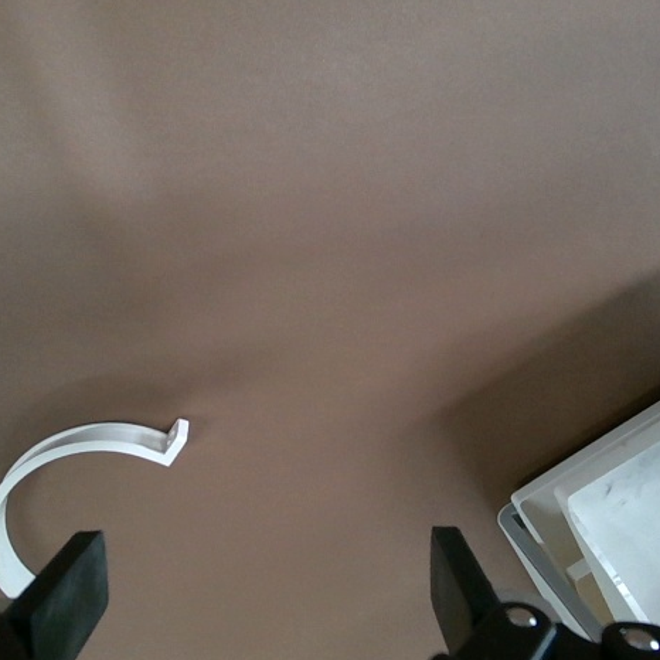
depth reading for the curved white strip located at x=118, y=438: 15.0in
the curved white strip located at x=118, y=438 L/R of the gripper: Left
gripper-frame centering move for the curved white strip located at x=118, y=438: Left by 4.7in and down by 1.2in
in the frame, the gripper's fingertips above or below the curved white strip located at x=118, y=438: Below
